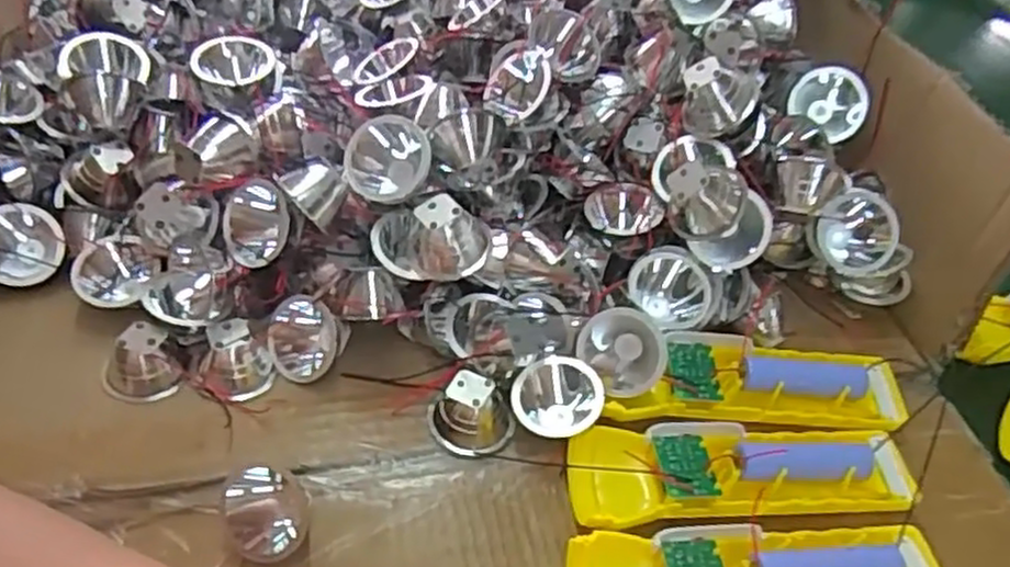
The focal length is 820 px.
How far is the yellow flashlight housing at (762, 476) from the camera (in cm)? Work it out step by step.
Endpoints: (567, 483), (911, 472)
Real size ≈ 15.9 cm
Size in the image = √((911 - 567)² + (483 - 472)²) = 344 px
Depth = focal length · real size / size in the image = 820 · 15.9 / 344 = 37.9 cm
